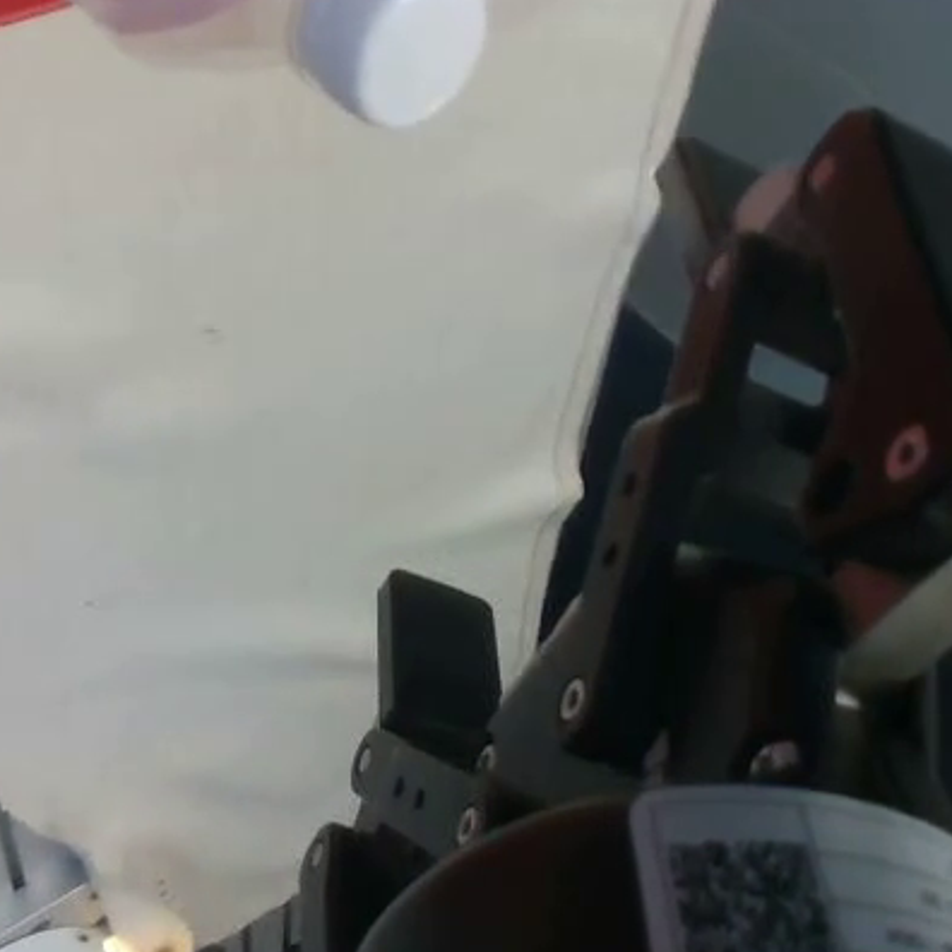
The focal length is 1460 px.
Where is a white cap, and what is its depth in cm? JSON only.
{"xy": [390, 49], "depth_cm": 25.5}
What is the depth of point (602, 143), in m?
0.721
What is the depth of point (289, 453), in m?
0.729
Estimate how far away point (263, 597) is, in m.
0.805
